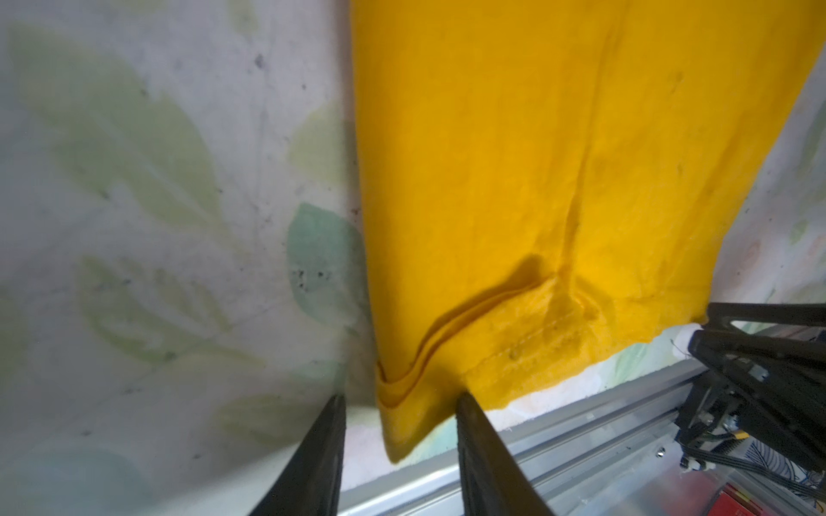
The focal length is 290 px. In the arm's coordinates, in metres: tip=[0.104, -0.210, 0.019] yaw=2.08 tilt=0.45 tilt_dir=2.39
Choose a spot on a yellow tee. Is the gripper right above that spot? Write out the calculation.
Yellow tee: pixel (566, 131)
Where the gripper would land: (400, 416)
Offset right in the image ~ 0.055 m
Offset up in the image ~ 0.082 m
Image right, in the arm's axes = (cos(yaw), sin(yaw)) = (cos(2.08), sin(2.08)) = (-0.487, 0.873)
Image up, in the arm's axes = (-sin(yaw), cos(yaw)) = (-0.873, -0.487)
Move = offset right * image right + offset up * image up = 0.055 * (-0.487, 0.873) + 0.082 * (-0.873, -0.487) = (-0.098, 0.008) m
New position = tip + move = (0.104, -0.210) + (-0.098, 0.008) = (0.006, -0.202) m
Length of the move = sqrt((-0.098)**2 + 0.008**2) = 0.098 m
Lined up (within 0.02 m)? 0.098 >= 0.02, so no
